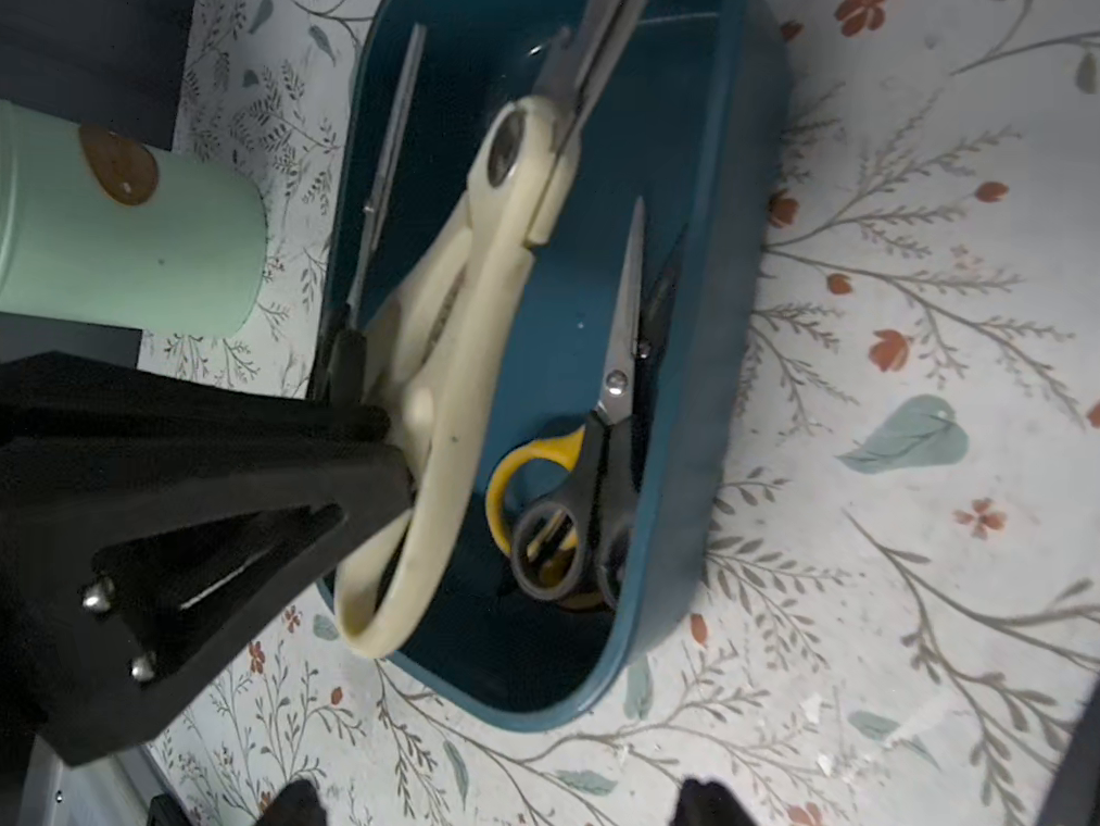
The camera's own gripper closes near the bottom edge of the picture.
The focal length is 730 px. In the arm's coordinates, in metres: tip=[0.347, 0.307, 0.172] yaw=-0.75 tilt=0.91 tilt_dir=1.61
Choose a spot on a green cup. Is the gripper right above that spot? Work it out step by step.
Green cup: at (111, 232)
Going straight down, the gripper lands at: (884, 647)
Gap right in the picture: about -0.351 m
Gap up in the picture: about 0.170 m
Picture right, in the arm's axes = (cos(yaw), sin(yaw)) = (cos(-0.75), sin(-0.75)) = (0.732, -0.682)
Picture up, in the arm's axes = (-sin(yaw), cos(yaw)) = (0.682, 0.732)
Move = gap right * picture right + gap up * picture up = -0.351 * (0.732, -0.682) + 0.170 * (0.682, 0.732) = (-0.141, 0.364) m
Goal = tip + move = (0.347, 0.307) + (-0.141, 0.364) = (0.206, 0.671) m
Length of the move = sqrt((-0.141)^2 + 0.364^2) = 0.390 m
Lined up (within 0.02 m)? 0.390 >= 0.02, so no
